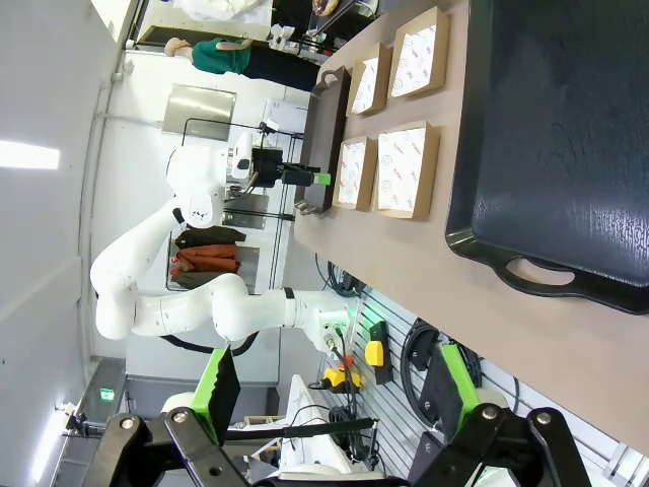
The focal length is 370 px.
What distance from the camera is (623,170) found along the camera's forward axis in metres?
0.237

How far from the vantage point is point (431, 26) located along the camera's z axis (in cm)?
49.6

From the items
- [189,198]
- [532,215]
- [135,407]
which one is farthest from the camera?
[135,407]

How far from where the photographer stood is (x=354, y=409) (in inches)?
36.99

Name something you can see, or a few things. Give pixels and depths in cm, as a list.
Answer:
- large black tray (569, 132): 29.2 cm

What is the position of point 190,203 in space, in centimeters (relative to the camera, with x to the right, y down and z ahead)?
(-28.7, -10.2, 74.4)

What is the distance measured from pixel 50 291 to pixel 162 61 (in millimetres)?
2798

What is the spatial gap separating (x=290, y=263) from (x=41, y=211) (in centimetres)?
279.4

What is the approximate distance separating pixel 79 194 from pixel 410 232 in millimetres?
3787

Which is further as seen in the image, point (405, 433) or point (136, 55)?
point (136, 55)

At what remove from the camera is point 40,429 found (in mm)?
2250

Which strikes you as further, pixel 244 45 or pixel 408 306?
pixel 244 45

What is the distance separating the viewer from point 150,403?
401.4cm

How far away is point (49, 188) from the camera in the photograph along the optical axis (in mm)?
2434

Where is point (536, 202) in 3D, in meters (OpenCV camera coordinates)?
(0.218, -0.050, 0.333)

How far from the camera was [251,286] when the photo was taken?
4.396 meters

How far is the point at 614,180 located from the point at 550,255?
0.327ft

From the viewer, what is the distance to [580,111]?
0.277m
